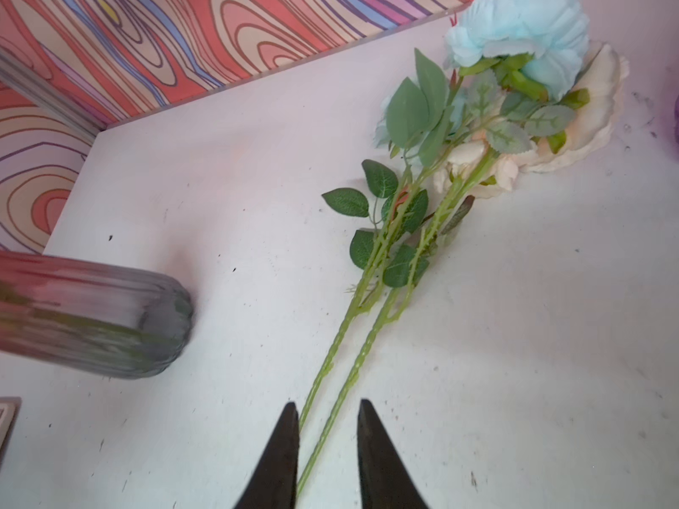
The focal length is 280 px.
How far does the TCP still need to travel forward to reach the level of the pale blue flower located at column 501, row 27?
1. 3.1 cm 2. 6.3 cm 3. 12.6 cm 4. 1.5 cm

3. 12.6 cm

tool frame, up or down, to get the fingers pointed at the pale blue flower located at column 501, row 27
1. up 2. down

1. up

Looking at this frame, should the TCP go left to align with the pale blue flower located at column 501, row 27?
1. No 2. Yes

1. No

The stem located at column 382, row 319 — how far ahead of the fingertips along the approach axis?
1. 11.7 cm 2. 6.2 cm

1. 11.7 cm

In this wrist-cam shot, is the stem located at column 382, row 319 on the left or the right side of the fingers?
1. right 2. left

1. right

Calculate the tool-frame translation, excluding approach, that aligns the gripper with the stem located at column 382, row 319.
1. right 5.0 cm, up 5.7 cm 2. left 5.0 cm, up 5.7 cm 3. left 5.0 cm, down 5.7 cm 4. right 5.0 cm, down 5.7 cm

4. right 5.0 cm, down 5.7 cm

